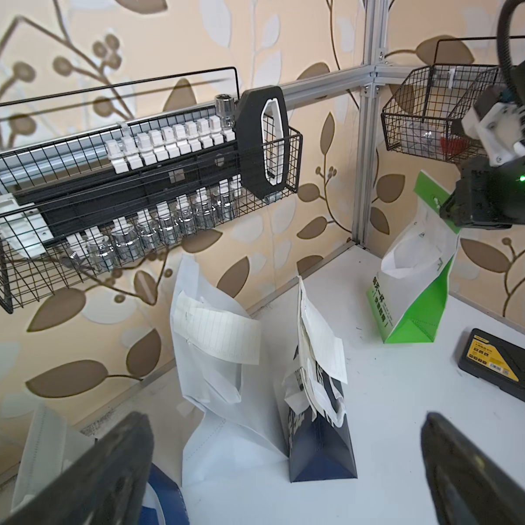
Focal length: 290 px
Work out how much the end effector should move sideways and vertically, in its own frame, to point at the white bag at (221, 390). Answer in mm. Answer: left 78, down 205
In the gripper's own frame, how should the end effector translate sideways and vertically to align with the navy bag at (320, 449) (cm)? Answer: right 4.8, down 30.4
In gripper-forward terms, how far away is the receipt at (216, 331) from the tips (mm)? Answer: 275
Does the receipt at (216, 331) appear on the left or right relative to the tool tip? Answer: left
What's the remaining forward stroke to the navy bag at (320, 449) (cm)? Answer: 18.4
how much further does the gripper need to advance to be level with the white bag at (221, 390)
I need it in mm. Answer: 190
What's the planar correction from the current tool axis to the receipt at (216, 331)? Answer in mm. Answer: left 99, down 189
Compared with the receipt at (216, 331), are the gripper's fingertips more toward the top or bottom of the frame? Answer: bottom
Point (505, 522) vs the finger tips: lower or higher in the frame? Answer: lower
